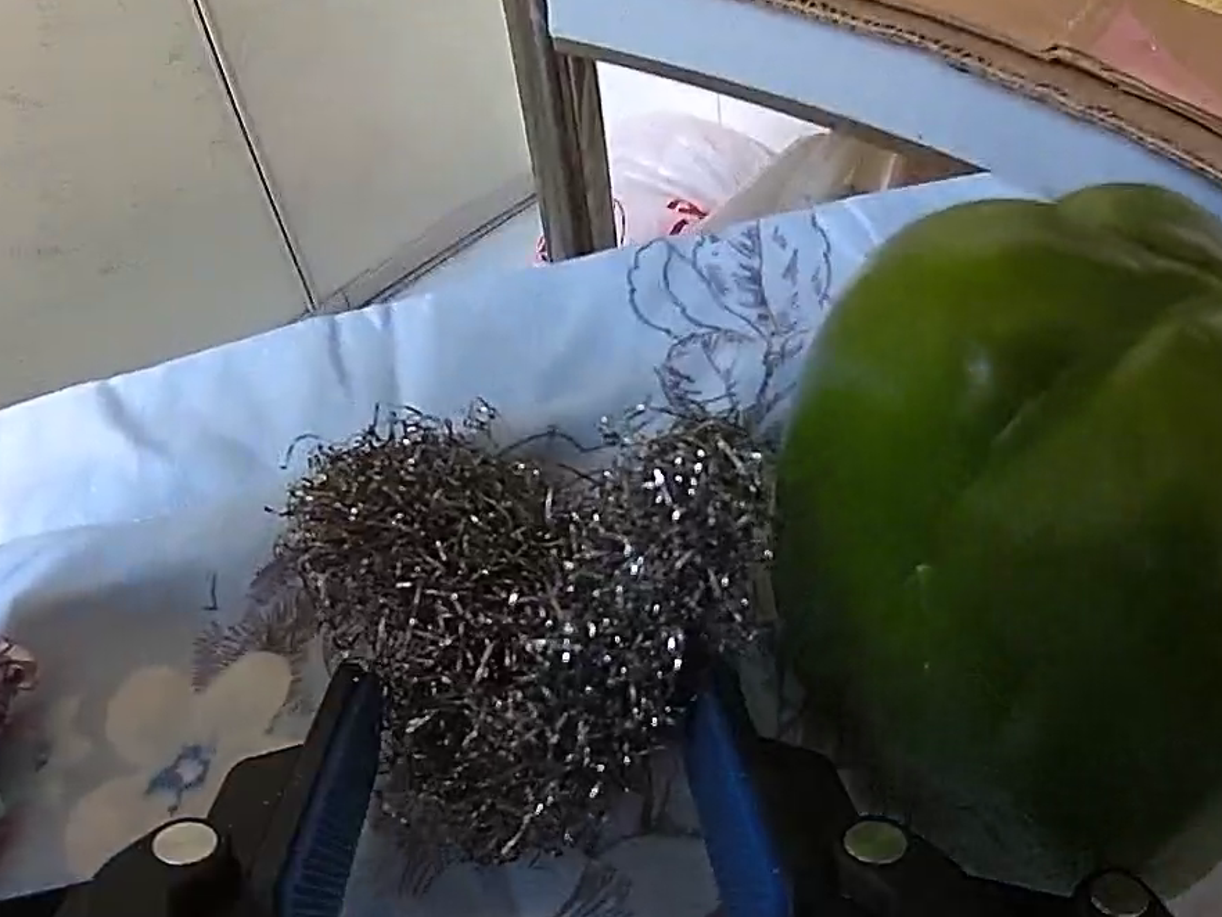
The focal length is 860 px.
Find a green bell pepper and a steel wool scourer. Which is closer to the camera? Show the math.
Green bell pepper: pixel (1109, 589), depth ≈ 6.0 cm
Steel wool scourer: pixel (527, 575), depth ≈ 10.9 cm
Compare the depths: 6.0 < 10.9
Answer: green bell pepper
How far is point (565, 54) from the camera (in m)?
0.351
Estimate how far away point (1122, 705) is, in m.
0.060
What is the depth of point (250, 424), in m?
0.168
